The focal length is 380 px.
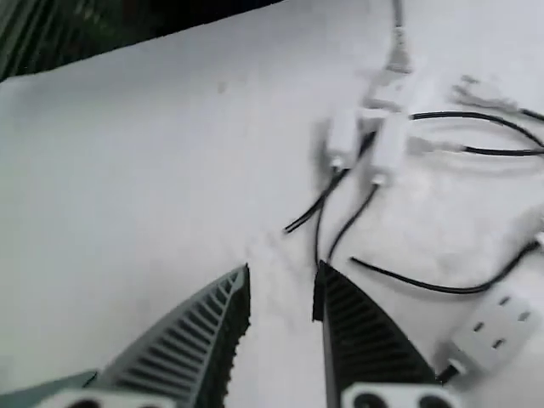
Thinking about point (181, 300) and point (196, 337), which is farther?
point (181, 300)

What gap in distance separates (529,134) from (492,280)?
0.369 ft

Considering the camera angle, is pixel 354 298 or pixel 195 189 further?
pixel 195 189

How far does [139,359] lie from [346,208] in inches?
9.06

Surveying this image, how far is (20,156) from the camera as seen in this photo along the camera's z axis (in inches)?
17.64

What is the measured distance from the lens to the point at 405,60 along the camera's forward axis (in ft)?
1.002

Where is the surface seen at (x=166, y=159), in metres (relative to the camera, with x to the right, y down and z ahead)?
(-0.105, -0.044, 0.378)

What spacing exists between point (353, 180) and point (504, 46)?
174 mm

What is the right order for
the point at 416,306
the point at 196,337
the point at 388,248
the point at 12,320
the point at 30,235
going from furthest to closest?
the point at 30,235 → the point at 12,320 → the point at 388,248 → the point at 416,306 → the point at 196,337

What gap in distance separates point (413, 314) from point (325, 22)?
0.302 meters

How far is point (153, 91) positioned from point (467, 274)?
1.183 ft

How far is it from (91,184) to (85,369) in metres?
0.179

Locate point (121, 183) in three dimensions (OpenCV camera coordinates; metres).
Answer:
(-0.149, -0.021, 0.380)

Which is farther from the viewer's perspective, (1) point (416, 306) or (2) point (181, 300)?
(2) point (181, 300)

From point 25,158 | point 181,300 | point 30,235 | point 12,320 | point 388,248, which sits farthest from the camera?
point 25,158

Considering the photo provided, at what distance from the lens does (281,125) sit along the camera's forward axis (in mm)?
354

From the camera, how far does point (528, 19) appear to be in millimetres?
328

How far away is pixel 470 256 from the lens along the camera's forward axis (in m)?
0.256

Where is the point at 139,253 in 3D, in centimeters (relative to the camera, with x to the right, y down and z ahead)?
(-11.6, 4.3, 33.4)

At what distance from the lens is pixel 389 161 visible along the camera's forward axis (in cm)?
27.3

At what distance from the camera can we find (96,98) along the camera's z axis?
0.457 meters

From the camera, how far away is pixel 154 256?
0.329 metres

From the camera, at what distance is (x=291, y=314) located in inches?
10.70
